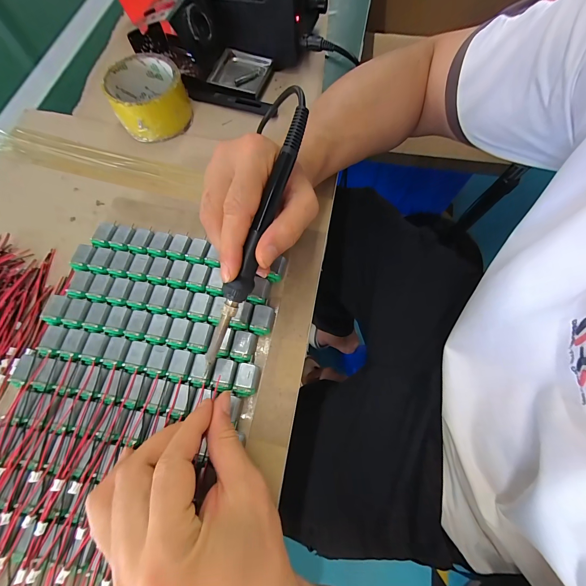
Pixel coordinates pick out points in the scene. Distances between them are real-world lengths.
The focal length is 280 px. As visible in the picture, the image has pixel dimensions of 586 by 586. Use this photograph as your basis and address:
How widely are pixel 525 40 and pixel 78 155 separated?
0.455 m

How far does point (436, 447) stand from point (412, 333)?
0.473ft

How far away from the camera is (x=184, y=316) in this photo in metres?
0.259

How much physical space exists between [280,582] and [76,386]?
0.208m

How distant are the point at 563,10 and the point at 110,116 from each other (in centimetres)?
45.1

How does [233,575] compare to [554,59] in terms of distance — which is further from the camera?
[554,59]

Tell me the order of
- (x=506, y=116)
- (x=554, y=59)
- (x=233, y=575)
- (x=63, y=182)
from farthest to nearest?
1. (x=63, y=182)
2. (x=506, y=116)
3. (x=554, y=59)
4. (x=233, y=575)

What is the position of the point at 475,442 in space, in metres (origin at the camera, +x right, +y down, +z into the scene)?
(0.189, 0.155, 0.291)

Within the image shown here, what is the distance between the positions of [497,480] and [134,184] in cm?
49.2

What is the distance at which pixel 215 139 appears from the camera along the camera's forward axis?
34.2 cm

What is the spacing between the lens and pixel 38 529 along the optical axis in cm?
19.4

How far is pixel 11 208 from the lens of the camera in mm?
306

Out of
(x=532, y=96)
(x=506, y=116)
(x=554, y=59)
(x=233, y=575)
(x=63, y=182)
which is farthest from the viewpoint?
(x=63, y=182)

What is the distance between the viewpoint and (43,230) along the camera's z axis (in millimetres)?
300

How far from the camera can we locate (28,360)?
0.241 metres

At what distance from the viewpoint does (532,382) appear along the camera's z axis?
251 millimetres

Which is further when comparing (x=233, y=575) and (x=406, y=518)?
(x=406, y=518)

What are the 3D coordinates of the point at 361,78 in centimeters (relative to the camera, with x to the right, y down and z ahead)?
(7.2, -22.4, 29.2)

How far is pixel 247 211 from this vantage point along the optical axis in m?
0.195

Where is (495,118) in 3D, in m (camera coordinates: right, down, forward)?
(0.191, -0.165, 0.264)

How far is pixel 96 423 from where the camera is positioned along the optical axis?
22.5cm

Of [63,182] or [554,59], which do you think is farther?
[63,182]

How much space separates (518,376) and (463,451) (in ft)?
0.346
